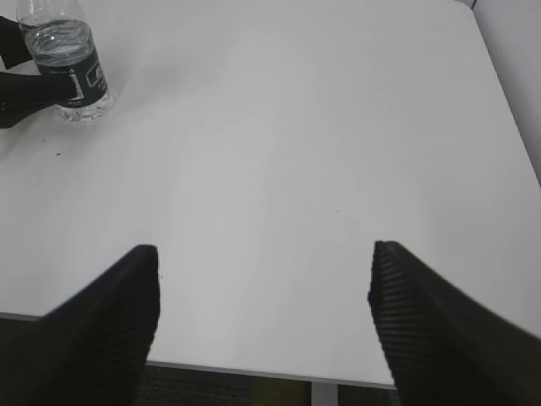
The approach-axis offset between the TCP and the bottle @ [57, 33] is 30 cm.
To bring the jaws onto the bottle @ [57, 33] vertically in the wrist view, the gripper should travel 4 cm up.
Aligning the TCP with the bottle @ [57, 33] requires a shift to the left.
